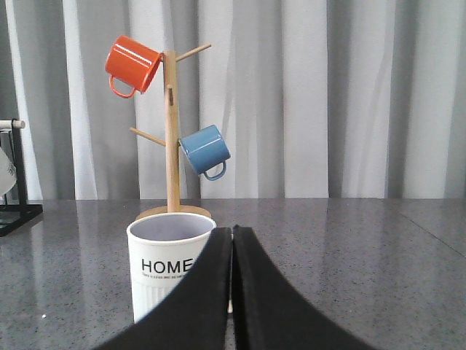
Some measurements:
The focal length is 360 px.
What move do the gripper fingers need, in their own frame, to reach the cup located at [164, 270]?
That's 0.053 m left, 0.098 m down and 0.130 m forward.

